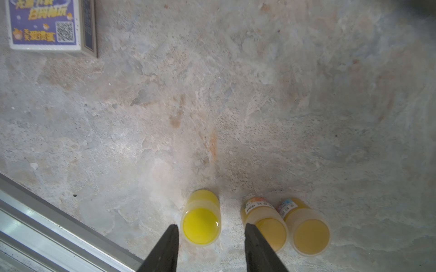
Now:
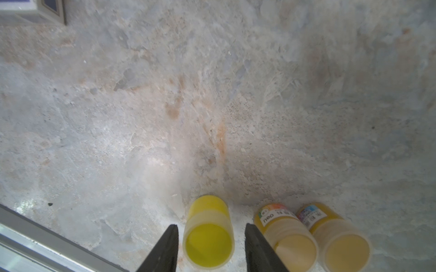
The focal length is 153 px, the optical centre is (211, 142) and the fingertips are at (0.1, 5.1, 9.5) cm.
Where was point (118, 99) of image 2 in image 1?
[133, 112]
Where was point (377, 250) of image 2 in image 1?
[347, 241]
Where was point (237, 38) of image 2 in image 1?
[225, 67]
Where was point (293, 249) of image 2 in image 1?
[268, 230]
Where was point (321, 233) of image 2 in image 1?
[291, 219]
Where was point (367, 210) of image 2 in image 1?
[336, 204]
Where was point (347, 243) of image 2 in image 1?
[312, 227]
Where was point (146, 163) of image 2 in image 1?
[153, 163]
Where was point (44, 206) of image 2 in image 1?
[69, 197]
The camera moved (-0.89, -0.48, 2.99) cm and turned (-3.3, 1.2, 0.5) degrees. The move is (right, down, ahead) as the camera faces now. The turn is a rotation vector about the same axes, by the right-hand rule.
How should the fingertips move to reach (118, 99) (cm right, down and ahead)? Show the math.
Match in image 1: (133, 112)
Lens distortion: small
Corrected for the turn = (133, 112) rotated by (3.3, -1.2, -0.5) degrees = (128, 103)
Shift in x = 128 - 118 = 10 px
Pixels from centre = 128 - 211 = -83 px
Depth = (focal length × move right - pixels from centre × move ahead) / shift = (153 × (-0.89) - (-83) × 2.99) / 10 = (-136.17 - (-248.17)) / 10 = 112 / 10 = 11.2 cm
Right of the camera = (x - centre x) × depth / focal length = (118 - 211) × 11.2 / 153 = -6.8 cm
Down from the camera = (y - centre y) × depth / focal length = (99 - 142) × 11.2 / 153 = -3.1 cm
From the fingertips = (right, down, depth) - fingertips = (-6.8, -3.1, 11.2) - (0.1, 5.1, 9.5) = (-6.9, -8.2, 1.7) cm
Between the fingers? no
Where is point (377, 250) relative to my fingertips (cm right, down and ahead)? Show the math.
Match in image 1: (347, 241)
Lens distortion: small
Corrected for the turn = (347, 241) rotated by (3.3, -1.2, -0.5) degrees = (338, 226)
Shift in x = 338 - 377 = -39 px
Pixels from centre = 338 - 211 = 127 px
Depth = (focal length × move right - pixels from centre × move ahead) / shift = (153 × (-0.89) - 127 × 2.99) / (-39) = (-136.17 - 379.73) / (-39) = -515.9 / (-39) = 13.2 cm
Right of the camera ≈ 14.4 cm
Down from the camera ≈ 8.7 cm
From the fingertips = (right, down, depth) - fingertips = (14.4, 8.7, 13.2) - (0.1, 5.1, 9.5) = (14.3, 3.6, 3.7) cm
Between the fingers? no
